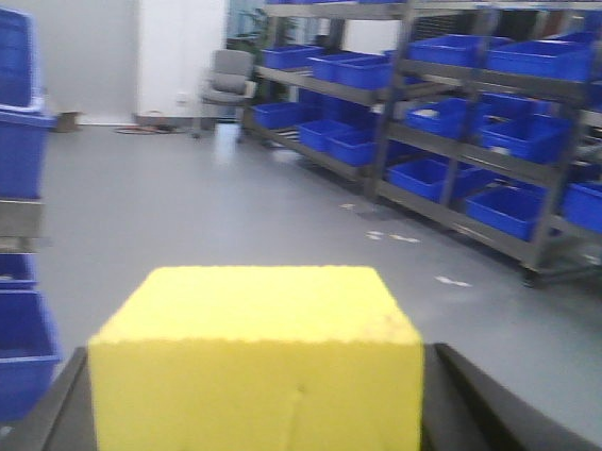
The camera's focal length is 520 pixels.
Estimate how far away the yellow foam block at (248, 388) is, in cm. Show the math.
Actual span ≈ 5.0 cm
Edge pixels: (92, 388), (422, 388)
Span in the image = 422 − 92 = 330 px
Depth = focal length × actual span ÷ span in the image = 520 × 5.0 ÷ 330 = 7.9 cm
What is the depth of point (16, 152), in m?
0.868
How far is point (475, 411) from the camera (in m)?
0.088
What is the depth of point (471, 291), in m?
2.606
